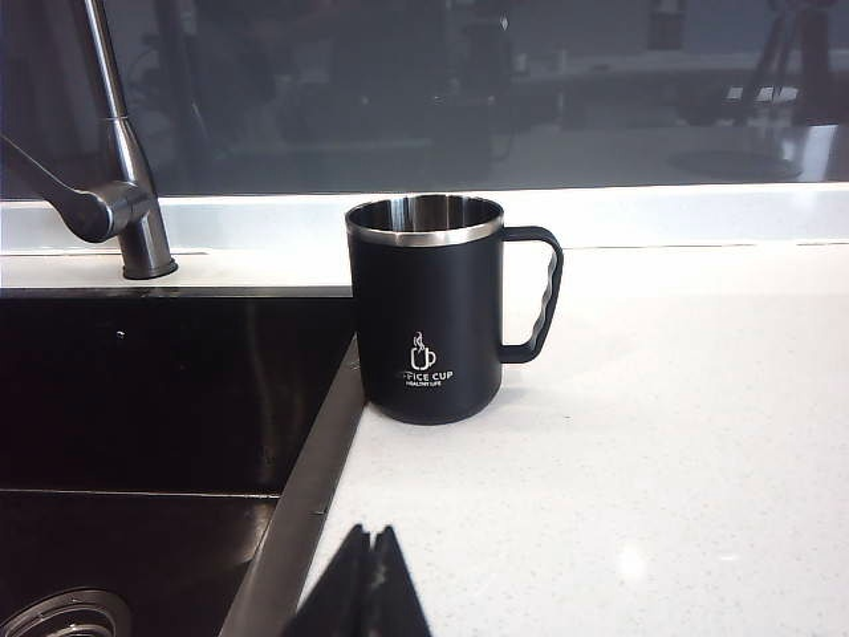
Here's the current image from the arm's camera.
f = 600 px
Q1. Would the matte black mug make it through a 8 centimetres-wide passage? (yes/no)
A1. no

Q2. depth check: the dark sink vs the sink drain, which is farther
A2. the dark sink

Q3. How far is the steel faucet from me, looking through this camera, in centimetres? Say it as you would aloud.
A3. fifty-three centimetres

